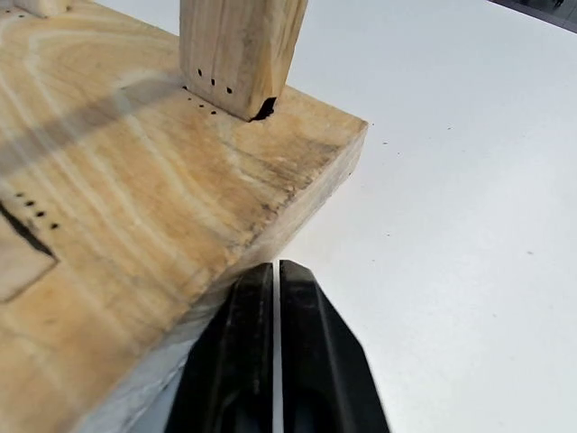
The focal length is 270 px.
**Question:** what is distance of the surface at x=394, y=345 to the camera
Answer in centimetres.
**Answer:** Maybe 9.4 centimetres.

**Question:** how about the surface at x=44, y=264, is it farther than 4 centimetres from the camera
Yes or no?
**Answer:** Yes

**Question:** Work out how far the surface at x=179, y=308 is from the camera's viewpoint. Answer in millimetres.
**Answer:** Maybe 70 millimetres.

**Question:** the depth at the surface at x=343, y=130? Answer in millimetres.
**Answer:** 116 millimetres from the camera.

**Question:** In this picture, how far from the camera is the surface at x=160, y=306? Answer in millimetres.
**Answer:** 70 millimetres from the camera.

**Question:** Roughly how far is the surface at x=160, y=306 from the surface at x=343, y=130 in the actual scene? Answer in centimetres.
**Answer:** Just about 9.7 centimetres.

